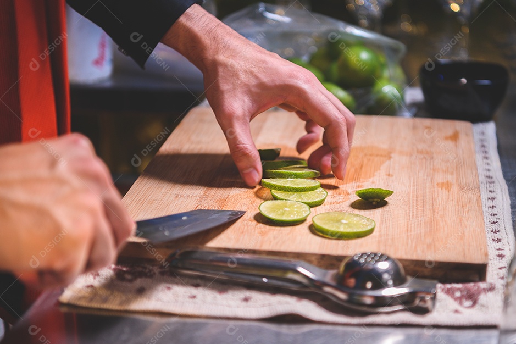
Prompt: Please, the length of the lime slice near column 290, row 184? Answer in a sentence.
Response: The true length of the lime slice near column 290, row 184, not its pixel size, is 0.052 m.

Prompt: Please, the length of the black bowl near column 462, row 89? Answer in a sentence.
Response: The true length of the black bowl near column 462, row 89, not its pixel size, is 0.094 m.

Prompt: Could you tell me whether the whole lime near column 358, row 67 would fit into a gap 0.07 m wide? True or false?
Response: true

Prompt: How long would a straight line from the lime slice near column 290, row 184 to the white cloth napkin near column 316, row 307 be? Answer in a sentence.
Response: A string stretched from the lime slice near column 290, row 184 to the white cloth napkin near column 316, row 307 would measure 0.180 m.

